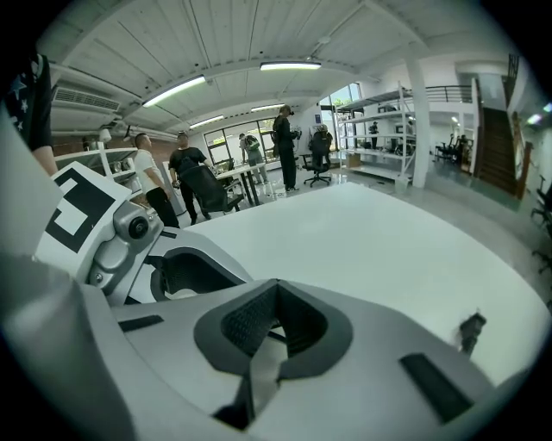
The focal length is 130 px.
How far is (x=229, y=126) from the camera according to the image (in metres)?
4.563

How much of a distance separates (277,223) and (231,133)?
5989 mm

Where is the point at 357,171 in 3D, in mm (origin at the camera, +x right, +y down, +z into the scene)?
(2160, -1241, 3103)

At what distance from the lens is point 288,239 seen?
24.2cm

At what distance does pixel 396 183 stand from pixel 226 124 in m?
5.946

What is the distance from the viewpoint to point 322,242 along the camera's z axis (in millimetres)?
214

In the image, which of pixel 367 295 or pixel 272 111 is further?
pixel 272 111

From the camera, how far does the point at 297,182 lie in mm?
3265

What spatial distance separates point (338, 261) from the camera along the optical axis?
0.564 ft

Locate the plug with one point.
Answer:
[471, 331]

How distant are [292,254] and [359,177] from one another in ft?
10.786

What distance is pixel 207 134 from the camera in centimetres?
458.4

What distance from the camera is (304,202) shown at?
350 mm

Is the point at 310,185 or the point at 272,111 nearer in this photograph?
the point at 310,185

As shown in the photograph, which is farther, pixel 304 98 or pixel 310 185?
pixel 304 98

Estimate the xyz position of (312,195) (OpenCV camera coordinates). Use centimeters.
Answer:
(10.5, -6.8, 37.9)

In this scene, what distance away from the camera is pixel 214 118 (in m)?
3.468

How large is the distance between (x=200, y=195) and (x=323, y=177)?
8.469 feet
